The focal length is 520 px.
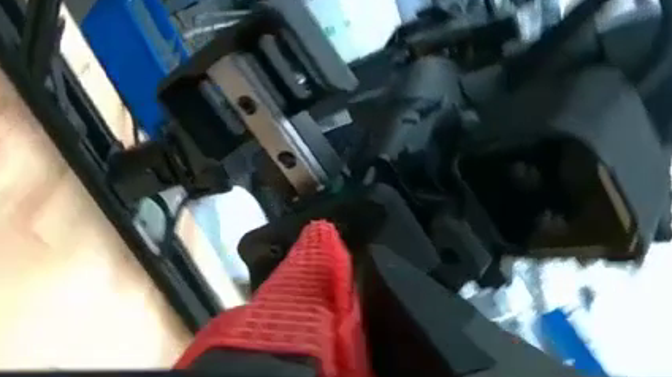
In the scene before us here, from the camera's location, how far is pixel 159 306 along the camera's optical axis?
0.503 m

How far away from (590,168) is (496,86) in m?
0.065

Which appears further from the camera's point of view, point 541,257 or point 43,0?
point 43,0

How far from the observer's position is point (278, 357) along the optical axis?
2.36 inches

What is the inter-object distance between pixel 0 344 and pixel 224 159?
0.244 m

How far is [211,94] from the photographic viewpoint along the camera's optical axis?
156mm

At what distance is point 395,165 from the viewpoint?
15.1 cm

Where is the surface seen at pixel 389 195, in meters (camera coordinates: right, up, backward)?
(0.014, -0.002, -0.142)

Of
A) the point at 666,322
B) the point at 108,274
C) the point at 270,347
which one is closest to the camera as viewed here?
the point at 270,347

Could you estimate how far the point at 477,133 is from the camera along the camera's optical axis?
0.535ft

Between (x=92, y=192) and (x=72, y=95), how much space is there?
3.62 inches

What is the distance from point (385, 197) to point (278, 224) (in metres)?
0.036

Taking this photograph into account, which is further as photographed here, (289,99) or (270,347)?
(289,99)

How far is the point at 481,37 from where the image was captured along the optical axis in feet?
0.809

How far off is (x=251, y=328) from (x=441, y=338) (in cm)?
2.5

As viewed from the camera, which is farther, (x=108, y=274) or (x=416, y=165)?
(x=108, y=274)

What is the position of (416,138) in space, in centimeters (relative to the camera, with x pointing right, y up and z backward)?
(2.5, 1.6, -16.1)

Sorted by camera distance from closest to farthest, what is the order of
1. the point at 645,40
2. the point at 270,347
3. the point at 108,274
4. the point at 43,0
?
the point at 270,347 < the point at 645,40 < the point at 43,0 < the point at 108,274

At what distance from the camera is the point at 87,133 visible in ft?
1.489

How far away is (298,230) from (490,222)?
6.2cm

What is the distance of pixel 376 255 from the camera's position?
0.325ft

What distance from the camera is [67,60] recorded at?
0.451 m

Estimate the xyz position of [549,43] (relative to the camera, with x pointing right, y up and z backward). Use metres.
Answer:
(0.082, 0.056, -0.200)
